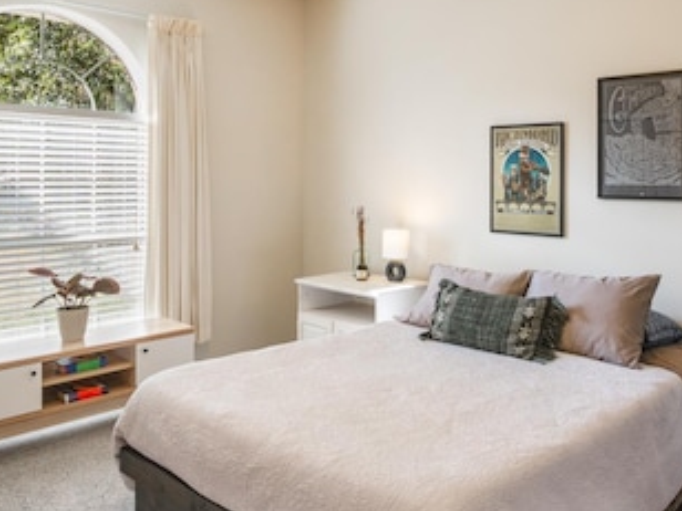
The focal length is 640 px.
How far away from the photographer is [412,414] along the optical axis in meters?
2.19

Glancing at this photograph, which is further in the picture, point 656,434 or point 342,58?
point 342,58

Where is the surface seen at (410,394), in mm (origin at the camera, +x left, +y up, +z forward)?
(-269, -500, 2385)

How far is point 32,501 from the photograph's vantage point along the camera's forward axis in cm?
317

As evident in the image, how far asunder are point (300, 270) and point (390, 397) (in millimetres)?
2867

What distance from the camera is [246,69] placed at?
4713mm

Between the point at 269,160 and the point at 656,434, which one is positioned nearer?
the point at 656,434

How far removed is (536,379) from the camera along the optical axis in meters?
2.46

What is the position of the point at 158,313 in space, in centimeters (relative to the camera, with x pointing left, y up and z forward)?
(108, -33, 439)

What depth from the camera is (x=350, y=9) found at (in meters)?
4.57

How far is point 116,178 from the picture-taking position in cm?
435

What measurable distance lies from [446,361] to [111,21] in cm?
297

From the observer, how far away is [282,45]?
488cm

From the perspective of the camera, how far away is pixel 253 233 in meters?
4.89

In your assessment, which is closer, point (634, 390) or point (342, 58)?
point (634, 390)

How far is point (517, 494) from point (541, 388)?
747mm

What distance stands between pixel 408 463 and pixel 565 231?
6.42 ft

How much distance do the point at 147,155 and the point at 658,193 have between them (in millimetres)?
3103

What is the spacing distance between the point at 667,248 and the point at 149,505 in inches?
95.9

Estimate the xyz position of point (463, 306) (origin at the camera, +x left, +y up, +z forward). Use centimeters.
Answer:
(-59, -24, 303)

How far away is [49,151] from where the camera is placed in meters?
4.12

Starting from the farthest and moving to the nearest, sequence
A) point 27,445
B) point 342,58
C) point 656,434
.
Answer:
point 342,58, point 27,445, point 656,434

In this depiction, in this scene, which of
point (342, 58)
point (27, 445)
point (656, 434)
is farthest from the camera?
point (342, 58)
